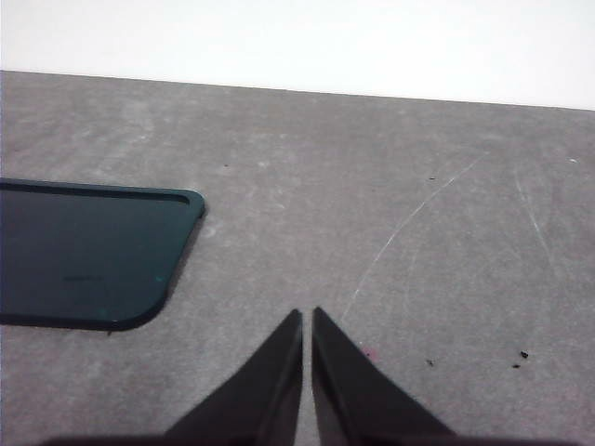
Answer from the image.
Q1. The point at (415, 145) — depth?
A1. Roughly 21 inches.

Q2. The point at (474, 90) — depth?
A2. Roughly 27 inches.

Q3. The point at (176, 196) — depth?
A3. Roughly 15 inches.

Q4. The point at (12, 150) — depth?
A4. Roughly 18 inches.

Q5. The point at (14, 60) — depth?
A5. Roughly 27 inches.

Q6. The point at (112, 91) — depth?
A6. Roughly 25 inches.

